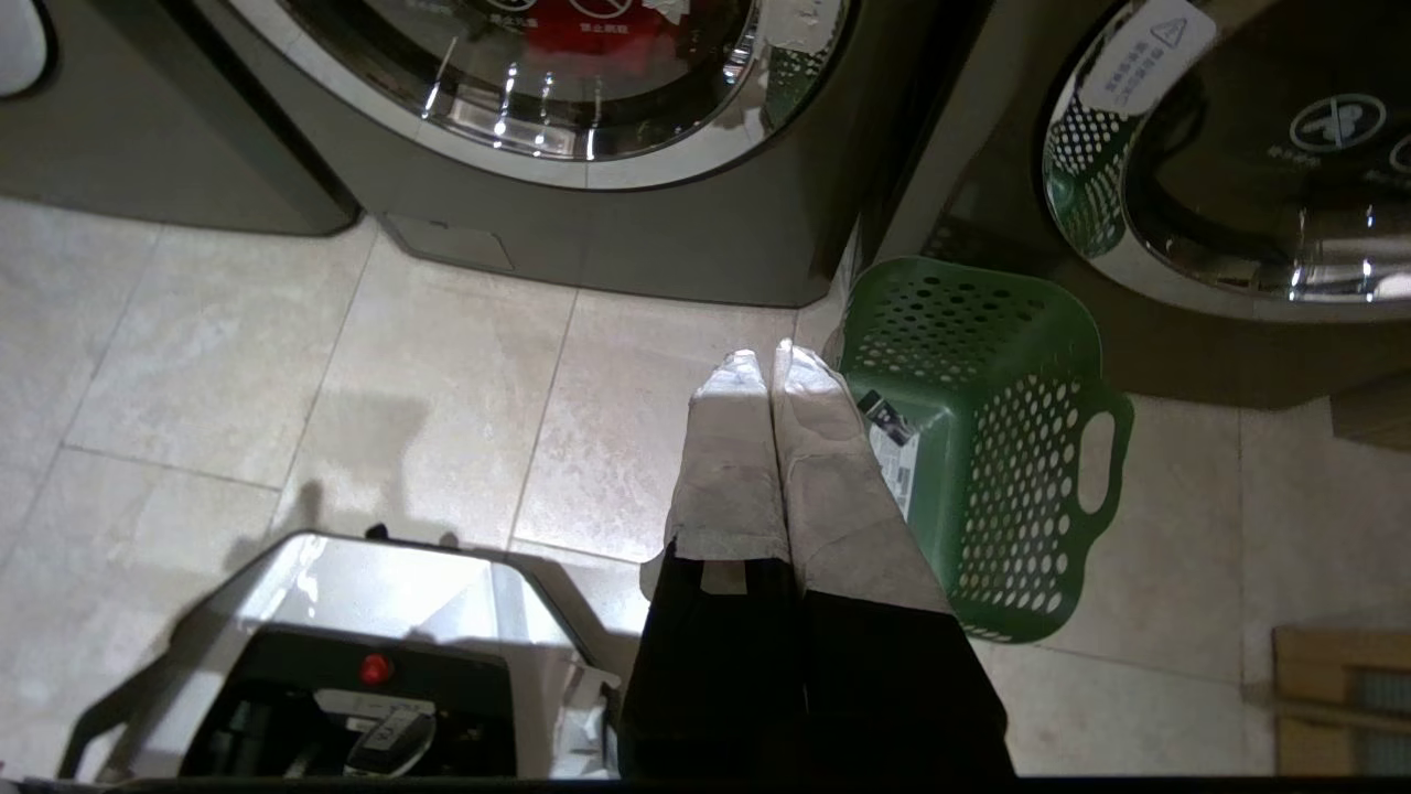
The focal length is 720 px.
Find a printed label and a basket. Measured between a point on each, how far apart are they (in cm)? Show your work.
Printed label: pixel (1153, 47), depth ≈ 47.8 cm
Basket: pixel (972, 345), depth ≈ 90.5 cm
Offset across the image ≈ 17.5 cm
Depth offset = 90.5 - 47.8 = 42.7 cm
Total distance = √(offset across the image² + depth offset²) = √(17.5² + 42.7²) = 46.1 cm
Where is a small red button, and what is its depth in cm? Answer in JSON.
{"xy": [375, 671], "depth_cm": 69.4}
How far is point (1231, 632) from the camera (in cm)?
95.4
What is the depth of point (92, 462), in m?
1.016
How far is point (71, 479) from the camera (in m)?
1.009
